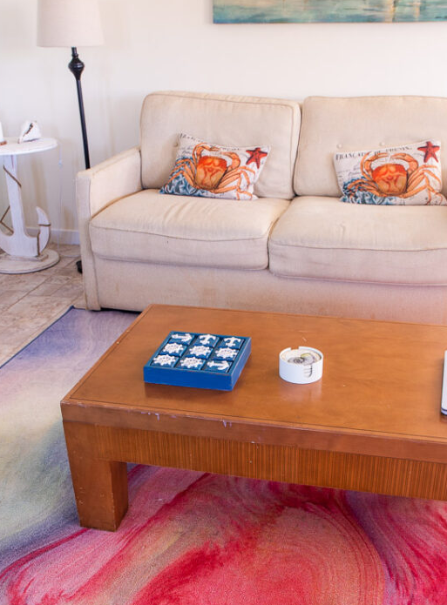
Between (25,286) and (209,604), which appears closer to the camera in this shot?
(209,604)

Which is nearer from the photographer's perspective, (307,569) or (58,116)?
(307,569)

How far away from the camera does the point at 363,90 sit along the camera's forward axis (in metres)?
3.33

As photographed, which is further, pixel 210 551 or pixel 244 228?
pixel 244 228

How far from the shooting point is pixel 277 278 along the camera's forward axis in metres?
2.78

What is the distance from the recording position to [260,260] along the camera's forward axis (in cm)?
274

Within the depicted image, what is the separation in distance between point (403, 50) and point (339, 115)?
478mm

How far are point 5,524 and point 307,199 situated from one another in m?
1.97

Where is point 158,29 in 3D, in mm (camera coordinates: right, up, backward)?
(-336, 1411, -3473)

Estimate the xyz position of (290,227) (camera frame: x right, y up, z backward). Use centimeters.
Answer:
(27, 31, -272)

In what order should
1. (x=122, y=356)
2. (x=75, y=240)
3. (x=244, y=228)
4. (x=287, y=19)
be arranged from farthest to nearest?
(x=75, y=240) > (x=287, y=19) > (x=244, y=228) > (x=122, y=356)

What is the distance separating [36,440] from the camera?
216cm

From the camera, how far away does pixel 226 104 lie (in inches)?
128

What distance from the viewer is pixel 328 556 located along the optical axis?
1.66 m

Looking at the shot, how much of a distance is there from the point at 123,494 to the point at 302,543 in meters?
0.49

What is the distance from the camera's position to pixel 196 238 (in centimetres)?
277

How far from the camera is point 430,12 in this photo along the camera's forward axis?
3.12 m

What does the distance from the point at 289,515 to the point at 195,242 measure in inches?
51.6

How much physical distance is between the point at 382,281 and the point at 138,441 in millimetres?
1363

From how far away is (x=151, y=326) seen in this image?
2.03 meters

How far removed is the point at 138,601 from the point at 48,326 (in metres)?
1.63

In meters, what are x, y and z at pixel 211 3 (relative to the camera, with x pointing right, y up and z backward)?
(-0.06, 1.50, -3.38)

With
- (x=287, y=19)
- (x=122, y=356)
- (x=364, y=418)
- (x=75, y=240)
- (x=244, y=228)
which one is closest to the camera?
(x=364, y=418)
